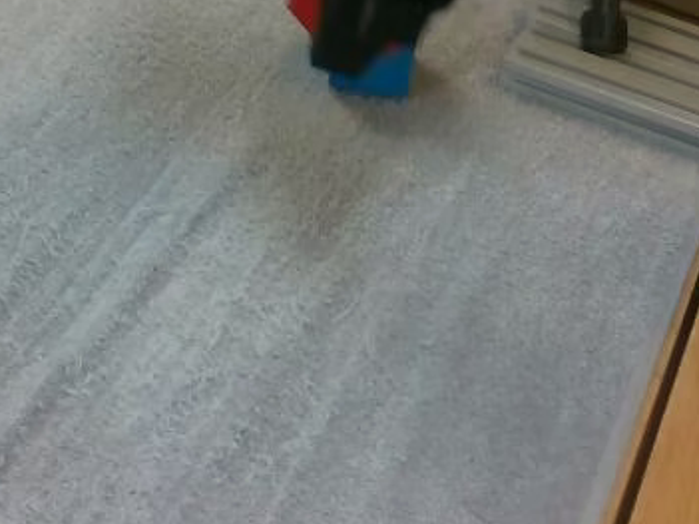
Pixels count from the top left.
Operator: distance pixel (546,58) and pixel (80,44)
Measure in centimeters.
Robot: approx. 21.1 centimeters
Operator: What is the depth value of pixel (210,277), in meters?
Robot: approx. 0.477 meters
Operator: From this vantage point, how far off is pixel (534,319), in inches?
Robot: approx. 18.9 inches
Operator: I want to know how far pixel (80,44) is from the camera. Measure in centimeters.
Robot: approx. 54.2 centimeters
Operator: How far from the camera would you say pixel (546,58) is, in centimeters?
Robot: approx. 56.1 centimeters
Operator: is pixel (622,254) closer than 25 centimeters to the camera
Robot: no
